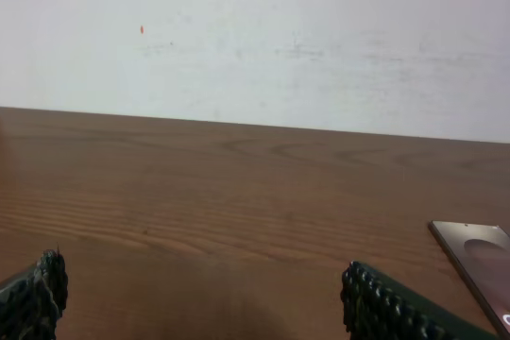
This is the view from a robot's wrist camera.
Query: How far in front of the tool tip does the phone sit along the approach axis, ignoring sideways offset?
Result: 19.2 cm more.
Query: In order to align with the phone, should the arm translate left or right?
Result: Should be right.
